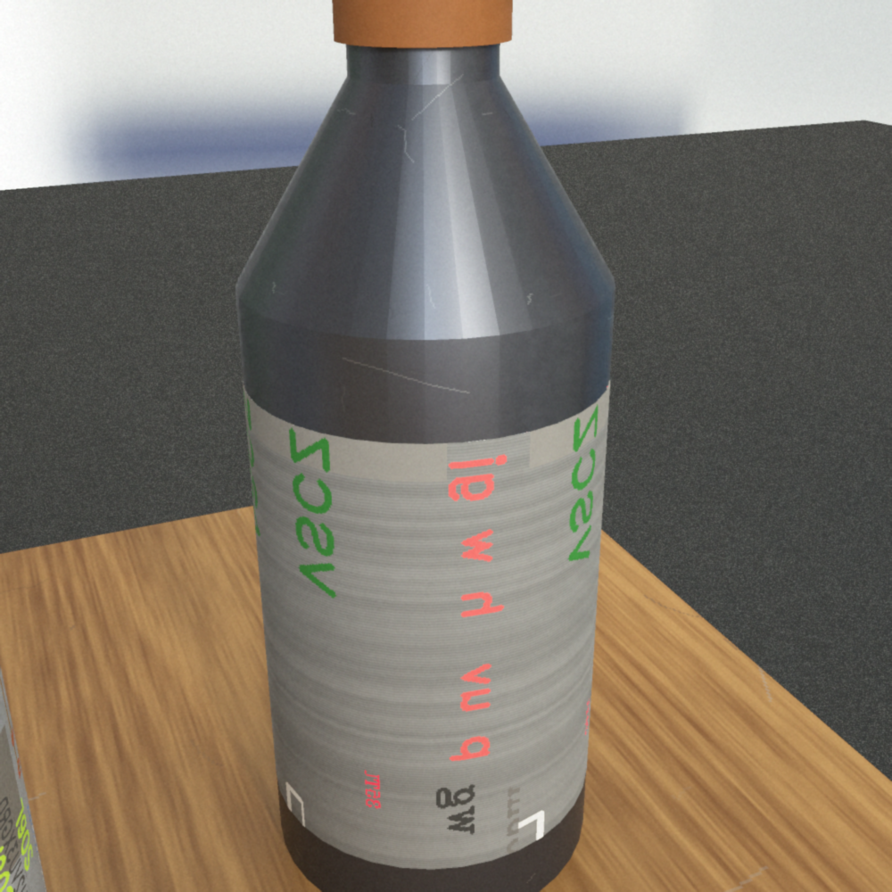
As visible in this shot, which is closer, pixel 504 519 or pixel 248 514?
pixel 504 519

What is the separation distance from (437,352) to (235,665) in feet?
0.528

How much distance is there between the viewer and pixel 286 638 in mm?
212

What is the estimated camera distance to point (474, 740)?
8.17 inches

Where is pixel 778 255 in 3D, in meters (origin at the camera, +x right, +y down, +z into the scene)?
(0.973, -0.558, 3.275)

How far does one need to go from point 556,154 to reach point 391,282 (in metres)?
4.793

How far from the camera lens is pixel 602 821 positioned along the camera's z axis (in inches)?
9.91

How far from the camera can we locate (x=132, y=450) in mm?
2052

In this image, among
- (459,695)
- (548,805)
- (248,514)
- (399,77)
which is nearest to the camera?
(399,77)

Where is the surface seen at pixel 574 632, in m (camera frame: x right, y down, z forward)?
(0.025, 0.036, 0.213)

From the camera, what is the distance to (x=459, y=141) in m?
0.178

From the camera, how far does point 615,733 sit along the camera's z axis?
0.916ft

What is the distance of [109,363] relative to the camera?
97.32 inches

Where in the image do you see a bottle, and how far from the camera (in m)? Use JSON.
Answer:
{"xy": [427, 469], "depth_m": 0.183}

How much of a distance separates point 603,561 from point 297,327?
0.652 ft

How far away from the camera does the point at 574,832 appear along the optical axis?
241mm

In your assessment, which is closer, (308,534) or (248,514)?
(308,534)

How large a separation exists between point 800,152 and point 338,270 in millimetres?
5045
